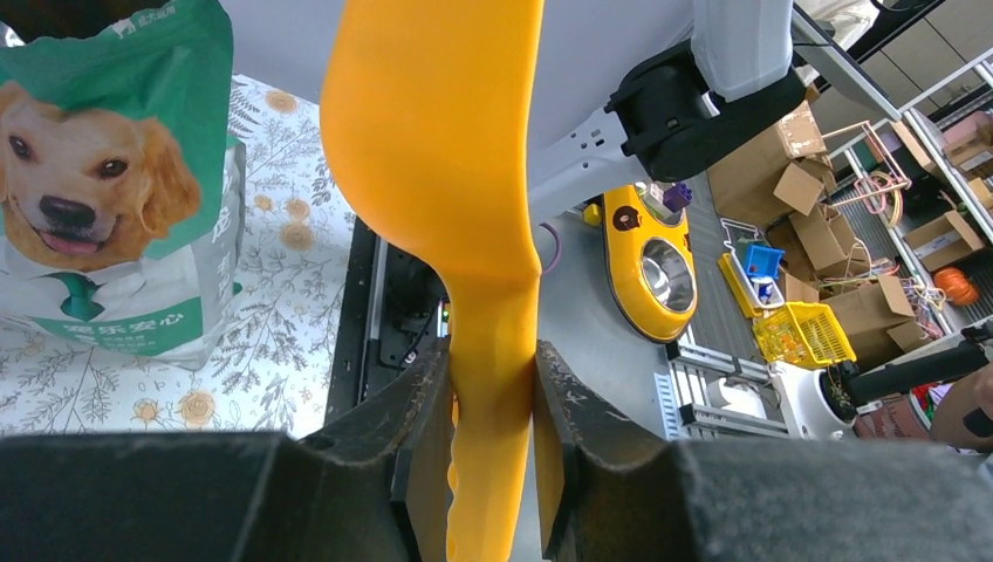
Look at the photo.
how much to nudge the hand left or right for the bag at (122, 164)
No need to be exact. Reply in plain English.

To line the gripper up with the bag at (122, 164), it needs to move 0.18 metres to the left.

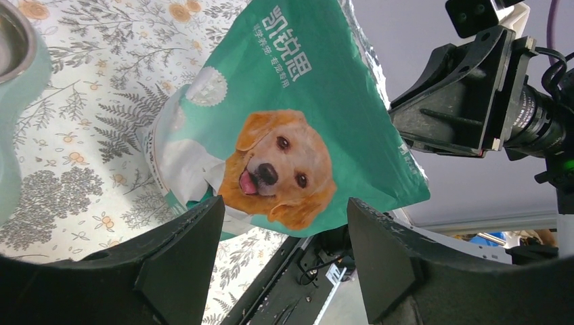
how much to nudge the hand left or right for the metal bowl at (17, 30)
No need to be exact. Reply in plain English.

To line the gripper up with the metal bowl at (17, 30), it needs to move 0.32 metres to the left.

